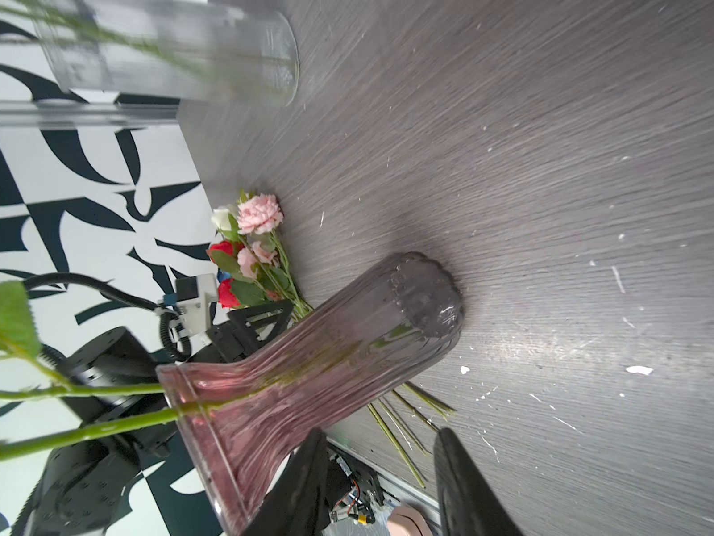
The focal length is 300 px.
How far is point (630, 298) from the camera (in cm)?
18.1
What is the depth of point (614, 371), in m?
0.199
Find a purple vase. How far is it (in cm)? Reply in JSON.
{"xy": [361, 363], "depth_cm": 20.5}
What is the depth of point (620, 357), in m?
0.194
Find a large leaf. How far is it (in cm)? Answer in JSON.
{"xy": [247, 293], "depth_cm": 53.0}
